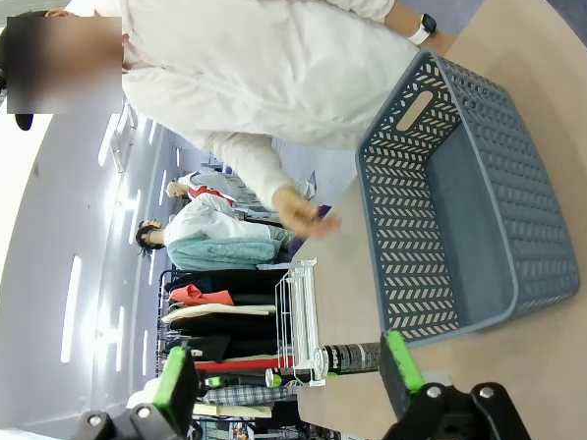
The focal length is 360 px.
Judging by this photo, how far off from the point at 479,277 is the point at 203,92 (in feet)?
1.867

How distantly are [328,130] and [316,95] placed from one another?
4.04 inches

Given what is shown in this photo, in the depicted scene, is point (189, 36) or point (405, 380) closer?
point (405, 380)

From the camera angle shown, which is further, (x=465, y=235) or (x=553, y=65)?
(x=465, y=235)

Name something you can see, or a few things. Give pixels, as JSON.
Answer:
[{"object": "black can", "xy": [348, 357]}]

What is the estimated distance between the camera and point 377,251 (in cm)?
47.9

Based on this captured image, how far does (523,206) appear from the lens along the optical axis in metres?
0.315

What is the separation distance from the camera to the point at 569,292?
28.8 cm

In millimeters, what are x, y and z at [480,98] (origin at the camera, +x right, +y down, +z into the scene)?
(213, -140, 357)

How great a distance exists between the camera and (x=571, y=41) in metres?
0.300

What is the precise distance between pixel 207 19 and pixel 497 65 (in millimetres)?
466

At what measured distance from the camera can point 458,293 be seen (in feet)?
1.544

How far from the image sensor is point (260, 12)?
540 millimetres

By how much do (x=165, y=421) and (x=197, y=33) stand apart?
613 mm

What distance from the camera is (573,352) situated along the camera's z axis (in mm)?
297

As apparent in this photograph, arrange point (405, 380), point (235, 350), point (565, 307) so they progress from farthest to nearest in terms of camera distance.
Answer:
1. point (235, 350)
2. point (565, 307)
3. point (405, 380)

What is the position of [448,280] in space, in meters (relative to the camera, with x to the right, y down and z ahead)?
(0.229, 0.088, 0.491)

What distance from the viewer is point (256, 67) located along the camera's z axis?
23.90 inches
